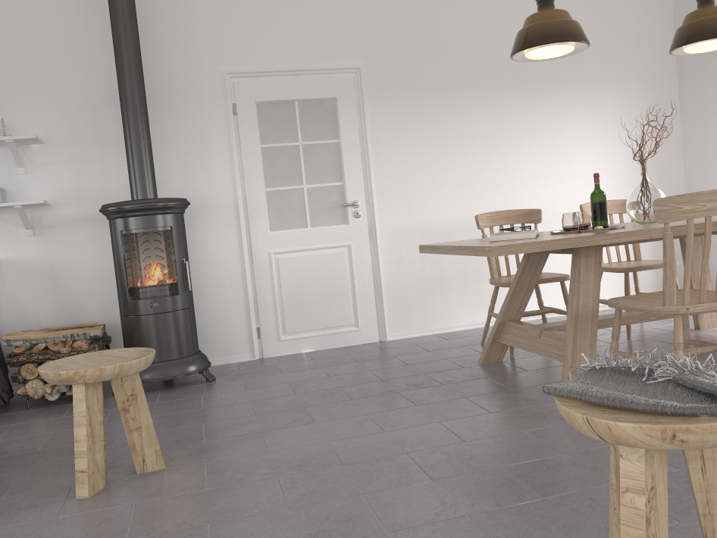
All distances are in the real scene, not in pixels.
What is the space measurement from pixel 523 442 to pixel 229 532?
1.17m

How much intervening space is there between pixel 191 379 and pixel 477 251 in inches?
88.3

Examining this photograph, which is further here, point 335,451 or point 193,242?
point 193,242

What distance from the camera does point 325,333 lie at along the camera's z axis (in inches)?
197

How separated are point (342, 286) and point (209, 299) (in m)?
0.97

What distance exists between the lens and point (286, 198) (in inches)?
194

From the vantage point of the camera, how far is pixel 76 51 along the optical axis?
453 centimetres

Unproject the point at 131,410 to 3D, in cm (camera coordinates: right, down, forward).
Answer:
(-90, 56, 267)

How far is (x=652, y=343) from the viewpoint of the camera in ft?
13.5

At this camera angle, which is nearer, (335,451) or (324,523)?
(324,523)

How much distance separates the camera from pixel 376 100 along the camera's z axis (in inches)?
198

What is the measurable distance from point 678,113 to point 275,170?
3451mm

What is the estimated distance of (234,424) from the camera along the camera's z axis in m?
3.25

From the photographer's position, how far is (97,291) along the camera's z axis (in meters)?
4.62

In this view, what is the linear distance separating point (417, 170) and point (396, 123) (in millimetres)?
381

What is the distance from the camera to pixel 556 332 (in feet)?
11.3

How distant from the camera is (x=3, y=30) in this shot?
442 cm

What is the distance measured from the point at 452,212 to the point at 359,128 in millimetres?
967

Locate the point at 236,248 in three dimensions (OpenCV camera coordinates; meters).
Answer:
(-0.88, -0.14, 4.83)

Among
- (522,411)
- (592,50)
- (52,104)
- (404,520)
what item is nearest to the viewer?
(404,520)

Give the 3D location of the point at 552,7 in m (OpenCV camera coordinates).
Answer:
(1.02, -1.37, 3.49)

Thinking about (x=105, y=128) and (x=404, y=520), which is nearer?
(x=404, y=520)

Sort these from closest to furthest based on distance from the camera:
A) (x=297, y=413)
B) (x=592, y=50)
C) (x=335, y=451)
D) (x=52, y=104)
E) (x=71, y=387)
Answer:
(x=335, y=451), (x=297, y=413), (x=71, y=387), (x=52, y=104), (x=592, y=50)
